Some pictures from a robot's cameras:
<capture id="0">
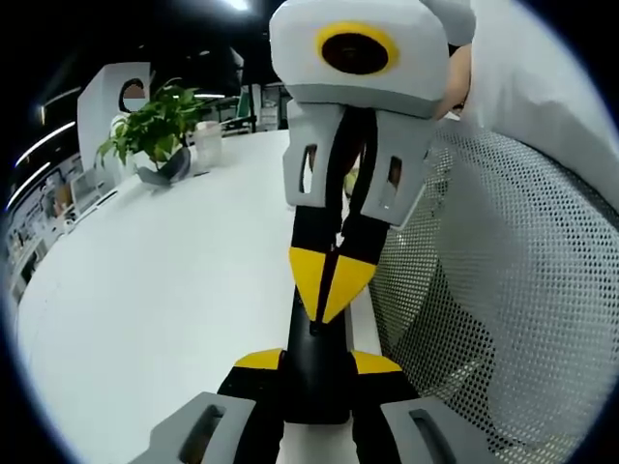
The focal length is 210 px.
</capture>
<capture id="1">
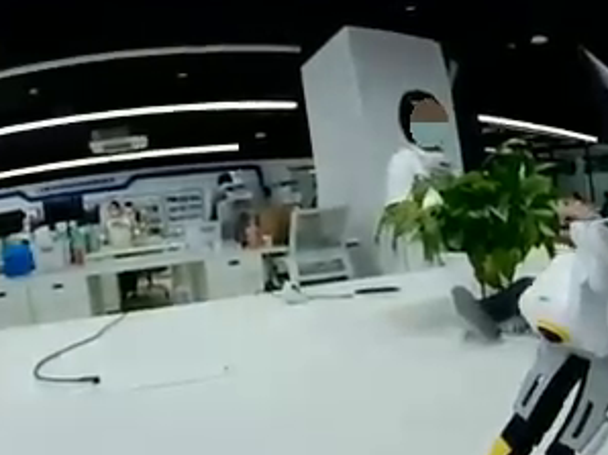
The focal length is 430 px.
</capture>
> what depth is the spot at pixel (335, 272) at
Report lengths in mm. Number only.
2932
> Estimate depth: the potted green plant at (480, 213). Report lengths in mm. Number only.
738
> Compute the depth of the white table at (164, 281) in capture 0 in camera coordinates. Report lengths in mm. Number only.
172
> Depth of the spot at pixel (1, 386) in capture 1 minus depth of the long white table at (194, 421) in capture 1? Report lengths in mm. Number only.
86
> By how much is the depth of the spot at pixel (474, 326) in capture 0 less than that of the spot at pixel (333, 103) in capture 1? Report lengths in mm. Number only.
3736
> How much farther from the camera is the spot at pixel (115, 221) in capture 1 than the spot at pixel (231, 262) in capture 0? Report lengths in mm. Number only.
3971
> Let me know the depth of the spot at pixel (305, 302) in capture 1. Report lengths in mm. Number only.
1077
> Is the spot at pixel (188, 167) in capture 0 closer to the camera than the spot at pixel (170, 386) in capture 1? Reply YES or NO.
YES
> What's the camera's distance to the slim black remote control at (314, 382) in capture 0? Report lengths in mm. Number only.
89
